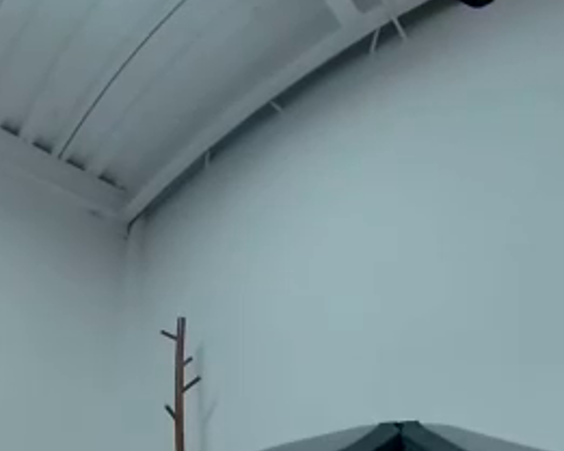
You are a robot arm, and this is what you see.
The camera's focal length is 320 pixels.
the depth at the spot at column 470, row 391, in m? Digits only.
0.681

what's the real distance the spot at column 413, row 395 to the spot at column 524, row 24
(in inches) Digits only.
60.5

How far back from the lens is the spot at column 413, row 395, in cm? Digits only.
78.4

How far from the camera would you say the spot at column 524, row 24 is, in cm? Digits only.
102.4

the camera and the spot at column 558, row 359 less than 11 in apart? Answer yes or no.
no

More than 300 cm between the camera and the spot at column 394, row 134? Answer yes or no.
no

